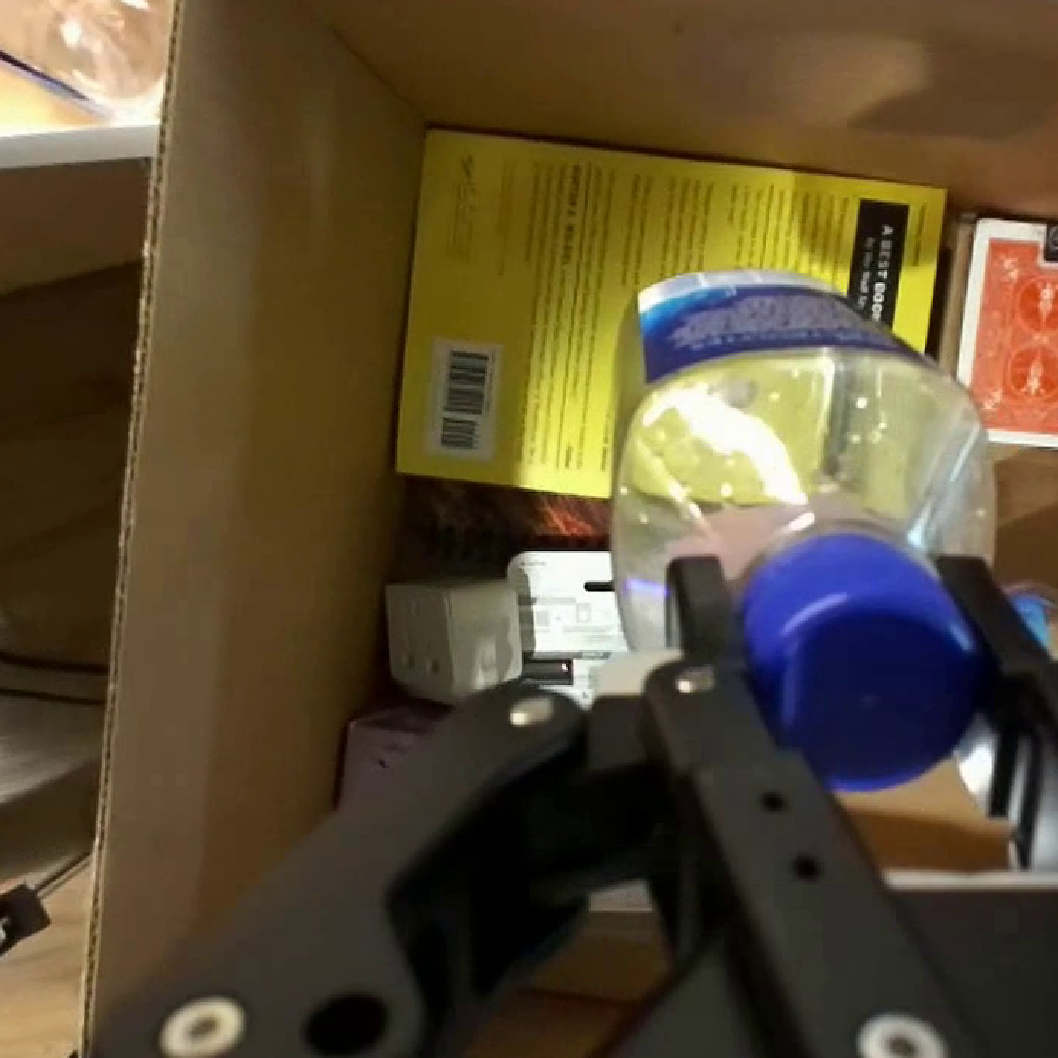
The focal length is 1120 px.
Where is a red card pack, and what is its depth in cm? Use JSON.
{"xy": [1051, 341], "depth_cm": 47.2}
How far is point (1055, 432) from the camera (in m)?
0.478
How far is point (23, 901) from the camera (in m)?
0.500
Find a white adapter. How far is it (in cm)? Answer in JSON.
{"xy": [452, 637], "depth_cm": 45.3}
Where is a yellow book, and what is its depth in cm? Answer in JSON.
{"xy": [553, 316], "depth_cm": 45.3}
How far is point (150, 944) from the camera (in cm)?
29.0
